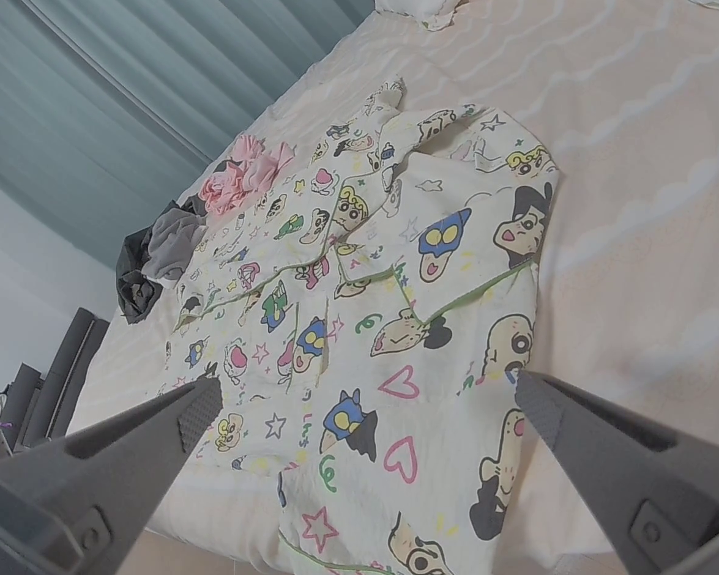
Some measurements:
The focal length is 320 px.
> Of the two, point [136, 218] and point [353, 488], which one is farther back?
Point [136, 218]
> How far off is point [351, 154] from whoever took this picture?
0.381m
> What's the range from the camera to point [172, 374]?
0.410m
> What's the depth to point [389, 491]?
0.173m
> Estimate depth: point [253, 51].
1.267m
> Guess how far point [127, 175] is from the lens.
1.733m
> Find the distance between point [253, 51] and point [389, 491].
1.779m
